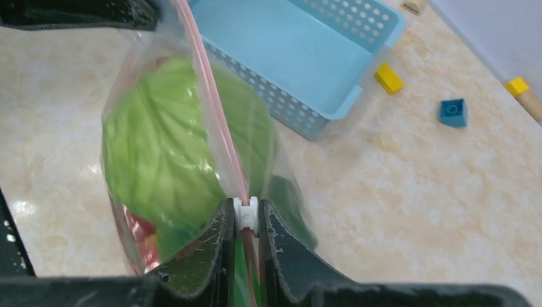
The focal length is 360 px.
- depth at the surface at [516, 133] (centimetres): 56
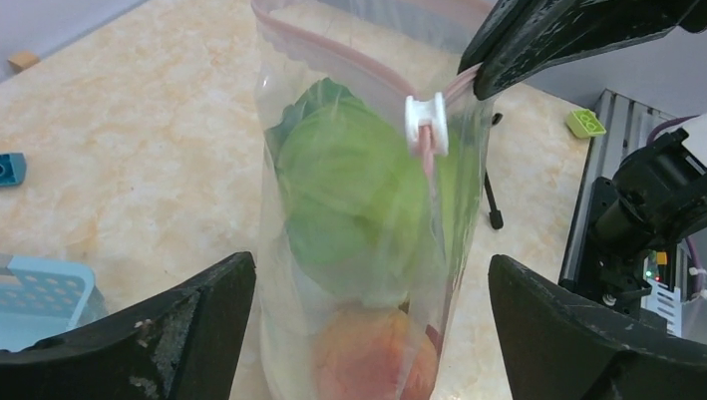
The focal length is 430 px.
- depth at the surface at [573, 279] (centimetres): 47
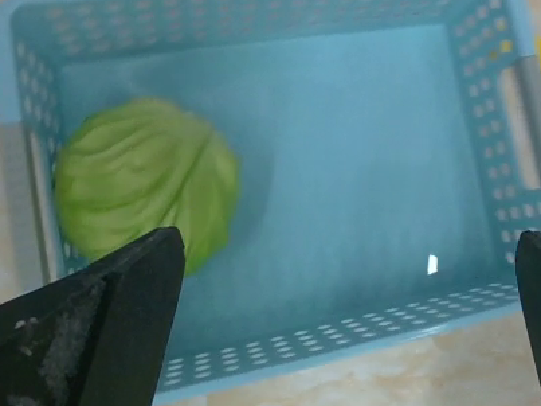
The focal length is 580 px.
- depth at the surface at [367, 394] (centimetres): 38
